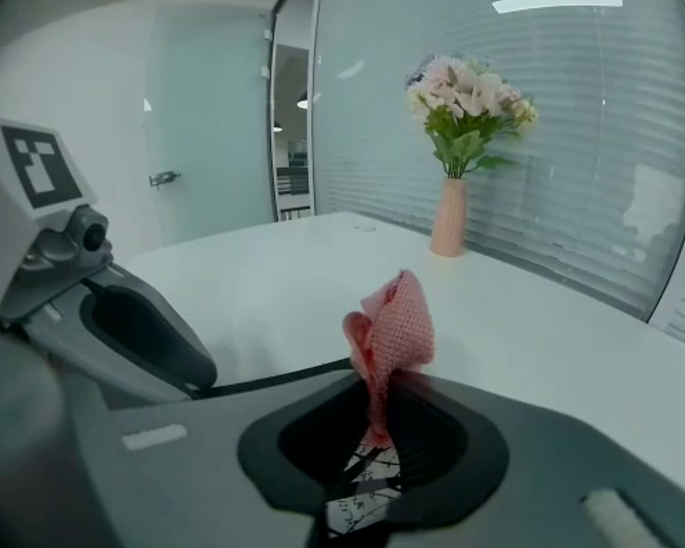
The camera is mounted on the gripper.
Q: Can you tell how far pixel (381, 422) is from the camera?
A) 9.9 centimetres
B) 17.2 centimetres
A: A
Q: What is the direct line distance between the pink cloth seen at (393, 324) and pixel (381, 422)?
A) 2.2 centimetres
B) 3.5 centimetres
C) 5.6 centimetres
D) 9.0 centimetres
A: C
Q: Please compute the straight-line distance between pixel (198, 270) and pixel (300, 202).
A) 182.3 centimetres
B) 41.3 centimetres
C) 111.1 centimetres
D) 67.7 centimetres
A: A
Q: Give me the range from the camera to the pink cloth seen at (393, 324).
A) 6.6 centimetres
B) 10.1 centimetres
A: B
Q: depth check: pixel (360, 270) vs pixel (204, 384), which is farther
A) pixel (204, 384)
B) pixel (360, 270)
A: B
Q: Seen from the camera, which is farther off, pixel (300, 202) or pixel (324, 177)?
A) pixel (300, 202)
B) pixel (324, 177)
A: A
Q: How far is pixel (204, 384) located from pixel (360, 270)?
A) 34.6 centimetres
B) 13.8 centimetres
C) 21.8 centimetres
D) 54.8 centimetres
A: C
